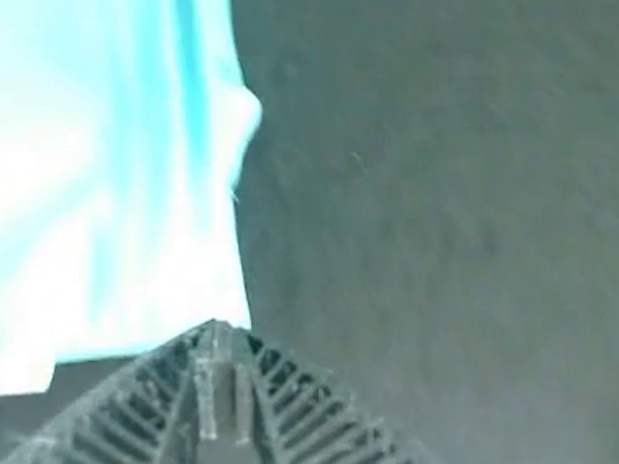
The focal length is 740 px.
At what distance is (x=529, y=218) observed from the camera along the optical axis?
0.221m

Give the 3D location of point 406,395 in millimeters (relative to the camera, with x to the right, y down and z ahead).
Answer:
(28, 48, 219)

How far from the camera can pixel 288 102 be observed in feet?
0.702

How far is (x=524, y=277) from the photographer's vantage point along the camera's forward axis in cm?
22.1

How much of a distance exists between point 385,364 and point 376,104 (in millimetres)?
76

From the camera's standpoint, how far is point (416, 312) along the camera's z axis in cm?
21.9

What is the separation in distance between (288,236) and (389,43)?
0.064 meters

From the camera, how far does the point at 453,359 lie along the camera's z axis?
22.0 centimetres

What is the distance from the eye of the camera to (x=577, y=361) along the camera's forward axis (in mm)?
223

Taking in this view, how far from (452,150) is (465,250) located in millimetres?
30

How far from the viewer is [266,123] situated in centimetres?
21.3

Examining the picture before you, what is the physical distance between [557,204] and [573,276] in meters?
0.022

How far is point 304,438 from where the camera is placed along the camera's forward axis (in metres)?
0.101

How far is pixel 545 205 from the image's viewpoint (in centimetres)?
22.2

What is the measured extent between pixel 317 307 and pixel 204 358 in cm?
9.5

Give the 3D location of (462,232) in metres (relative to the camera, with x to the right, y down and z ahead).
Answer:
(0.045, 0.000, 0.220)

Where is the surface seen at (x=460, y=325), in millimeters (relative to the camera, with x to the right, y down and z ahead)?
(45, 28, 220)

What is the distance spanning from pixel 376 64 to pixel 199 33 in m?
0.053
